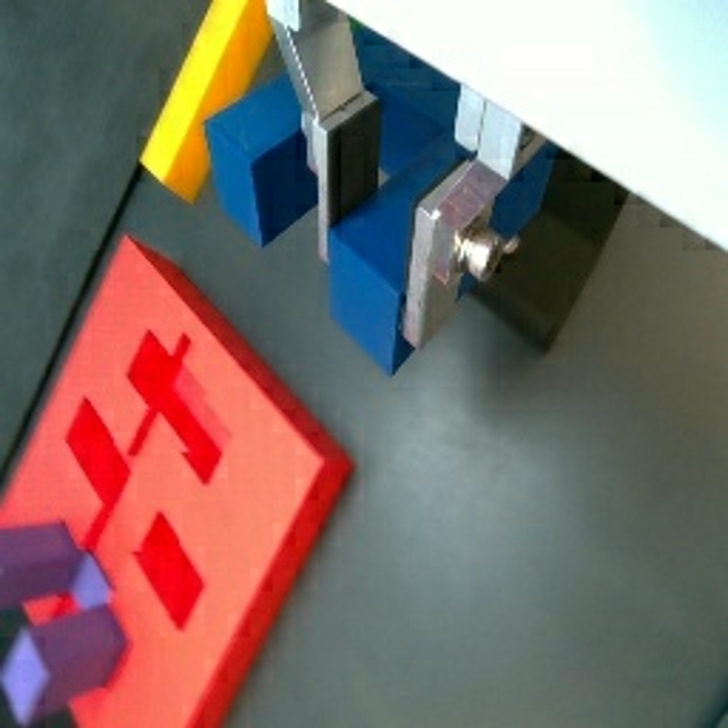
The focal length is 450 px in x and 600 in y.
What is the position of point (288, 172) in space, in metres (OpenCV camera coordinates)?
(-0.028, -0.062, 0.188)

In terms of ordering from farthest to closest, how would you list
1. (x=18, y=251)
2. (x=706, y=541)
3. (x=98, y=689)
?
(x=18, y=251) > (x=98, y=689) > (x=706, y=541)

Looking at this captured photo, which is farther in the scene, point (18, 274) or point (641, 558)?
point (18, 274)

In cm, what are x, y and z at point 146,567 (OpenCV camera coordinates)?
(-15.1, 10.8, 31.9)

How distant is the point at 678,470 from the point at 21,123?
21.60 inches

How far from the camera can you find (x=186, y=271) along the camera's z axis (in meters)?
0.405

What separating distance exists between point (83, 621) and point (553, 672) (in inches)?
11.97

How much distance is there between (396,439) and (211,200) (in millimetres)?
239

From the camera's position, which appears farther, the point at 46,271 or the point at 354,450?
the point at 46,271

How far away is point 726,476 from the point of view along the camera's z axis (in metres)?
0.237

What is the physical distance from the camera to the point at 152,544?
336mm

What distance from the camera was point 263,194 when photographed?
7.22 inches

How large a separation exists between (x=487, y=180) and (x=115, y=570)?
344 millimetres

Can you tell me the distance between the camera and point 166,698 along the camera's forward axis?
292mm

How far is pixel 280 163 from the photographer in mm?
183

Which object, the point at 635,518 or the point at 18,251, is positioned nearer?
the point at 635,518

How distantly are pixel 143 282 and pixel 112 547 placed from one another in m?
0.155

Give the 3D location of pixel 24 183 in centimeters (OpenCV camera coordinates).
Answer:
(-30.9, -12.9, 41.1)

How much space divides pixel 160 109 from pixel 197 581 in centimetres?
33.4

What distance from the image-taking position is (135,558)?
1.042ft

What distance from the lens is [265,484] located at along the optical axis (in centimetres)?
28.3

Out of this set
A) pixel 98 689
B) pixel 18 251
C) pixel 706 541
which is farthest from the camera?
pixel 18 251

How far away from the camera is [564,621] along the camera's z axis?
258 millimetres
